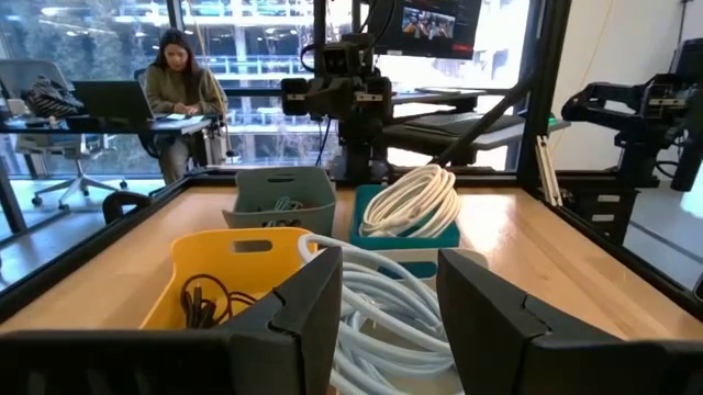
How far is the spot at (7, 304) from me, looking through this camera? ~36.1 centimeters.
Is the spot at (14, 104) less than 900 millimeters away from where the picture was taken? No.
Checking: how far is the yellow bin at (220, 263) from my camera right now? ~37.9 centimeters.
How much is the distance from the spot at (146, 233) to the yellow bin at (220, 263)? ~24.1 centimeters.
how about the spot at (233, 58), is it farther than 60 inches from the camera Yes.
